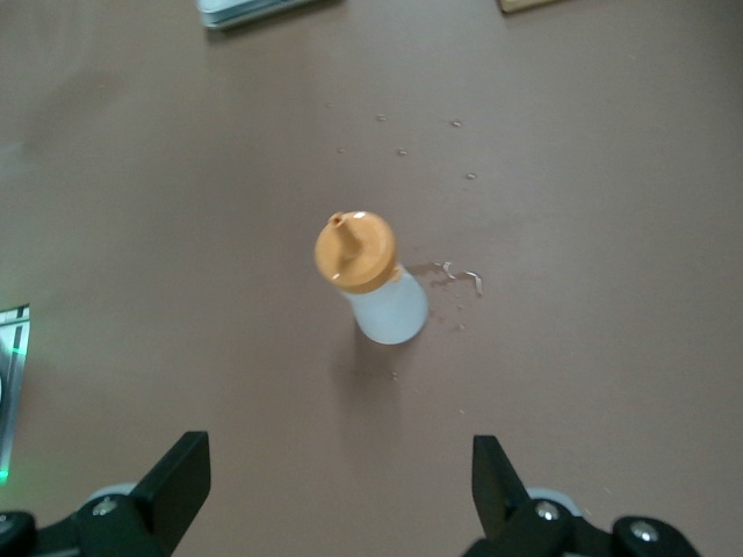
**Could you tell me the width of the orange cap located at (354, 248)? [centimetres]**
Roughly 5.1 centimetres

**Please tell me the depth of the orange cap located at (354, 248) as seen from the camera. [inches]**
Roughly 10.7 inches

